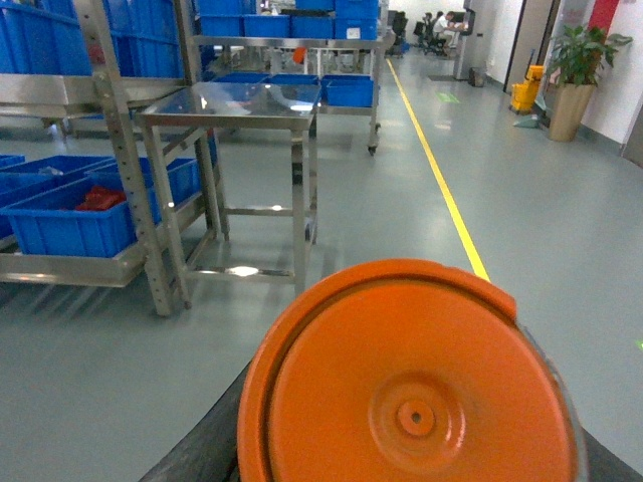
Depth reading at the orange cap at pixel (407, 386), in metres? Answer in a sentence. Seen from the camera, the orange cap at pixel (407, 386) lies at a depth of 0.072 m.
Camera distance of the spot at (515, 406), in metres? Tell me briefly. The camera depth at the spot at (515, 406) is 0.068 m.
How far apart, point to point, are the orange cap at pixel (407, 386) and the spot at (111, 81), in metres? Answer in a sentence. The 3D distance between the orange cap at pixel (407, 386) and the spot at (111, 81) comes to 1.327 m.
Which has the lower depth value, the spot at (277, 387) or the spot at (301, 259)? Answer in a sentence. Of the spot at (301, 259) and the spot at (277, 387), the one nearer the lens is the spot at (277, 387).
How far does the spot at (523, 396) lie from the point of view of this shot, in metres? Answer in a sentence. Looking through the camera, the spot at (523, 396) is about 0.068 m away.
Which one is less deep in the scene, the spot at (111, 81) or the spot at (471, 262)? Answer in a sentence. Checking the spot at (111, 81) against the spot at (471, 262), the one with less depth is the spot at (111, 81).
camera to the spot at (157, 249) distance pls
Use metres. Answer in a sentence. From the viewpoint of this photo, the spot at (157, 249) is 1.456 m away.
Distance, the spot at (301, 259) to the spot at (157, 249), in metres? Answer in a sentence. The Euclidean distance from the spot at (301, 259) to the spot at (157, 249) measures 0.523 m.
